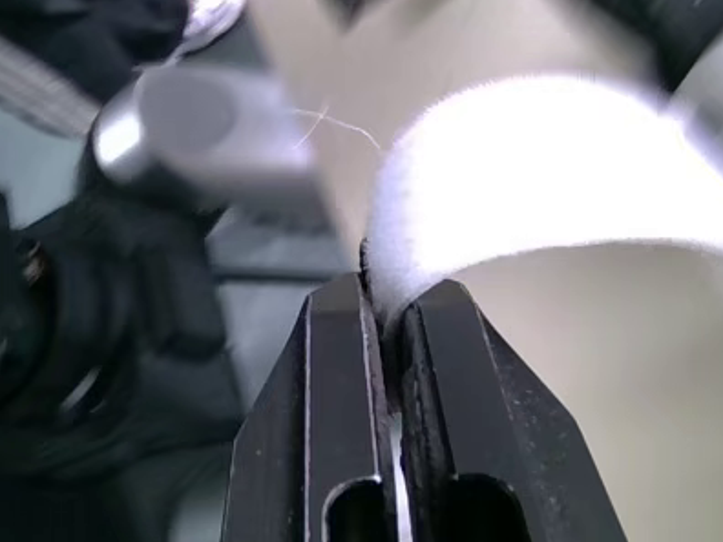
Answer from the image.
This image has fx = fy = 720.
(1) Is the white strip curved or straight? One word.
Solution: Curved
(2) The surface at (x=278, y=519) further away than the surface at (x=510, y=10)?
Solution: no
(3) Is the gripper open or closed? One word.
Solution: Closed
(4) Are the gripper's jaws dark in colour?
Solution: Yes, the jaws are black.
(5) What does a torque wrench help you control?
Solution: How tightly a bolt is turned
